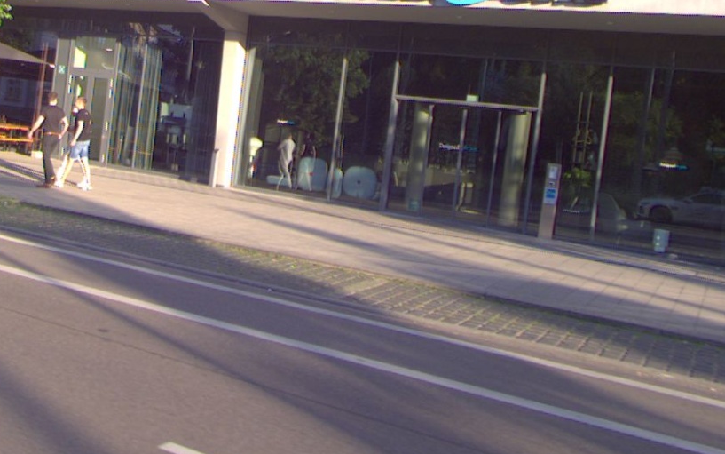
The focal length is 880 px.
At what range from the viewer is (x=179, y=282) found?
390 inches

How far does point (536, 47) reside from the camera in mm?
19037

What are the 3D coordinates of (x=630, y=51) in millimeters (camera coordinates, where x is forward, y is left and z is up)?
(18411, -5200, 3390)

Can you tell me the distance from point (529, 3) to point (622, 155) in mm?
49782

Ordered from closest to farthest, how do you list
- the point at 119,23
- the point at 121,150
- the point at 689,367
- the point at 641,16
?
the point at 689,367 < the point at 641,16 < the point at 119,23 < the point at 121,150

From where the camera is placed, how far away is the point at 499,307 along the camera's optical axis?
446 inches

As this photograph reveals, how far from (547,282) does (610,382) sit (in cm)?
488

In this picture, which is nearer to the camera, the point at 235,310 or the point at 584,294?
the point at 235,310

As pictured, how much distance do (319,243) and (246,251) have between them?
1.75 meters

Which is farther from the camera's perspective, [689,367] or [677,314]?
[677,314]

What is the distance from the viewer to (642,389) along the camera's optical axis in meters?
8.34

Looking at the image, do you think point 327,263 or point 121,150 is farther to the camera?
point 121,150

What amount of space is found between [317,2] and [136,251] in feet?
28.0

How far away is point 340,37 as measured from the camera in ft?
67.6

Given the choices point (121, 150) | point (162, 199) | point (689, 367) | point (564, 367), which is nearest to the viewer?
point (564, 367)

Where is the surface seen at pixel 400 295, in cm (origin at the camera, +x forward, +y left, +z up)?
(1116, -42, -80)

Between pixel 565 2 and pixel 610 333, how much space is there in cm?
782

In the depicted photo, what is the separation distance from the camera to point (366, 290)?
11.2 m

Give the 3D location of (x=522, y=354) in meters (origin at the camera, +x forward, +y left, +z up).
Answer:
(9.02, -1.48, -1.17)

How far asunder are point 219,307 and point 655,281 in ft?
27.7

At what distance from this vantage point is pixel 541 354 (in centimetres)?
921

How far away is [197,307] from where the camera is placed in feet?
28.3

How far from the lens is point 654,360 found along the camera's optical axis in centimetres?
970
